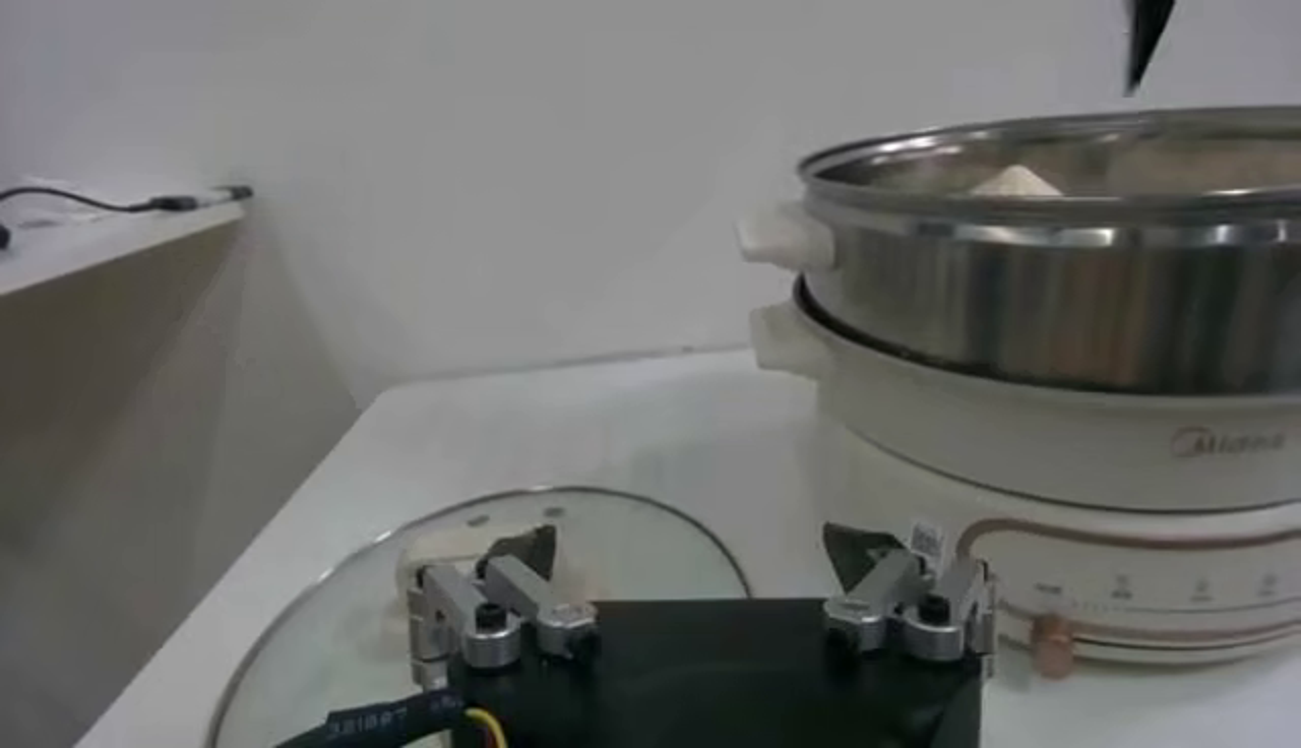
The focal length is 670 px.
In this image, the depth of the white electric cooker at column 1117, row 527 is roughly 28 cm.
